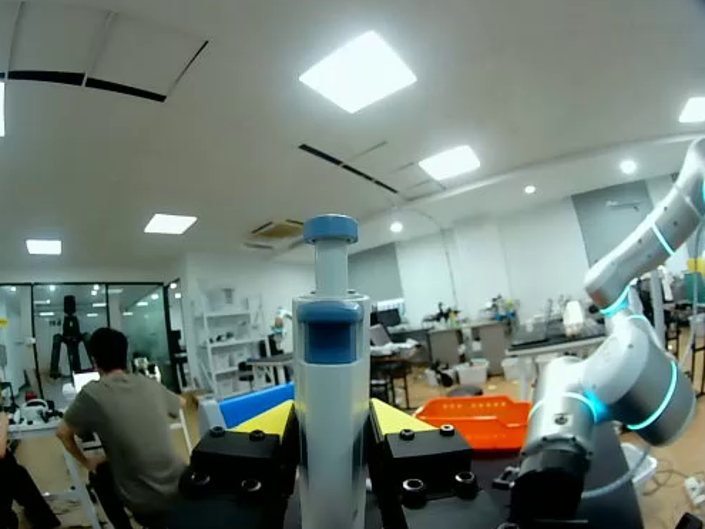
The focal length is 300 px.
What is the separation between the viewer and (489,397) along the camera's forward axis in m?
0.694

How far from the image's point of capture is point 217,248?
4.751 metres

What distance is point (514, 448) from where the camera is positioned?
52.1cm

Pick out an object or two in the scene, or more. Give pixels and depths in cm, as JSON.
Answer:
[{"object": "pipette", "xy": [329, 419], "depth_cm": 7.8}]

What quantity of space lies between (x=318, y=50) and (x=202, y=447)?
78.12 inches

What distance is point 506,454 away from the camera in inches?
20.10

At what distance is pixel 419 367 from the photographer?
516.9 cm

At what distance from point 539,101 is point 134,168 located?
366.1 cm

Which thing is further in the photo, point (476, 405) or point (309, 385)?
point (476, 405)

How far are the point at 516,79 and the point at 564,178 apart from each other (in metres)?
2.509

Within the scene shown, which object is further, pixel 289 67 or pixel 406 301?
pixel 406 301

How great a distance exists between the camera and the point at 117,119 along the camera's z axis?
4.815 feet

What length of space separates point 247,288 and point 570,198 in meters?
5.996

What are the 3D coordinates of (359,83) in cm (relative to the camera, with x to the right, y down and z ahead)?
(6.8, -122.0, 177.7)

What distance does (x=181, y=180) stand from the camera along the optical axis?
2552 millimetres

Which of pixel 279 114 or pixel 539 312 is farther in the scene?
pixel 539 312

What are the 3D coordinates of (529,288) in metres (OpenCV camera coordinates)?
(3.033, 0.352, 4.554)

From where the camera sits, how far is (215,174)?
265.2cm
